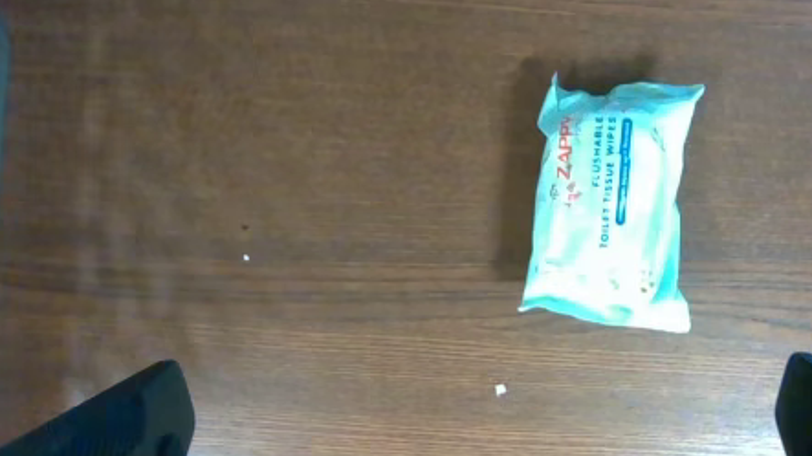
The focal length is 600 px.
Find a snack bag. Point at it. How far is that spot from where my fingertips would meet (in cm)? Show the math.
Where the fingertips would meet: at (484, 391), depth ≈ 9.5 cm
Snack bag: at (603, 268), depth ≈ 28.0 cm
Ahead = object depth - fingertip depth = 28.0 - 9.5 = 18.5 cm
Right of the fingertips ≈ 5.4 cm
Down from the fingertips ≈ 0.7 cm
Straight-line distance = √(ahead² + right² + down²) = √(18.5² + 5.4² + 0.7²) = 19.3 cm
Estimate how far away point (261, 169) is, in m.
0.316
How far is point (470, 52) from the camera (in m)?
0.317
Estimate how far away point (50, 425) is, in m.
0.071
